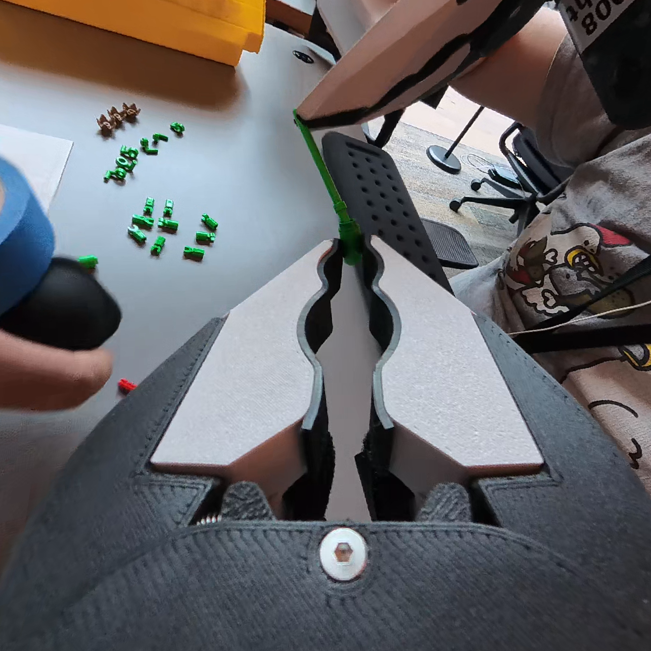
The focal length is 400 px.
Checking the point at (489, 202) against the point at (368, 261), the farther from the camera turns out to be the point at (489, 202).
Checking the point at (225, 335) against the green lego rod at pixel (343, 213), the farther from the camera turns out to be the green lego rod at pixel (343, 213).
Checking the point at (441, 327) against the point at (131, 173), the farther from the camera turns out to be the point at (131, 173).
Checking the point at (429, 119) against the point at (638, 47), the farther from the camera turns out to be the point at (429, 119).
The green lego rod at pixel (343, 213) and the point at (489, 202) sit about 209.9 centimetres from each other.
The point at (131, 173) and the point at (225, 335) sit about 29.0 centimetres from each other.
